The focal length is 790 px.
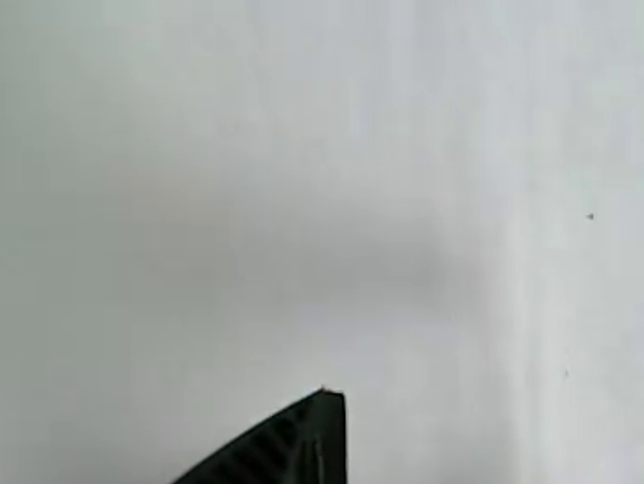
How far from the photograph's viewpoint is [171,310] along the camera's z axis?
0.19 m

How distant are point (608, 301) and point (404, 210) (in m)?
0.05

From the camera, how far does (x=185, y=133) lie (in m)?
0.18

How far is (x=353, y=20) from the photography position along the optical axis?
0.561 feet

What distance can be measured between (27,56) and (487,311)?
0.12 metres

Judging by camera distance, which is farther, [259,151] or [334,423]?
[259,151]

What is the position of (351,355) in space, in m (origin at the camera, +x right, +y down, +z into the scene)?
(0.007, 0.026, 0.183)

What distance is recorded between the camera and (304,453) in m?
0.12

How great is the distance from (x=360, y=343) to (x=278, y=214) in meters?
0.04

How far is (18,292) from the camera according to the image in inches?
7.87

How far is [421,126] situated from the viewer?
0.565ft

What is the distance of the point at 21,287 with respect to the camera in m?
0.20

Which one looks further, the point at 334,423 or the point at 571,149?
the point at 571,149

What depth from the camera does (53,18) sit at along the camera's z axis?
184 millimetres

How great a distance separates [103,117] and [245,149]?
0.110 feet

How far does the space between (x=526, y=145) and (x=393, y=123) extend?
0.094 feet

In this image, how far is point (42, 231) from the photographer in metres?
0.19

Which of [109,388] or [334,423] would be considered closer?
[334,423]

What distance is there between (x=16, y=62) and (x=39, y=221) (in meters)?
0.04

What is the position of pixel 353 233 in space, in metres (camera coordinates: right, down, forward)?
(0.007, -0.002, 0.178)

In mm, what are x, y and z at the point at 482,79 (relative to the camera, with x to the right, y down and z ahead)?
(34, -34, 168)
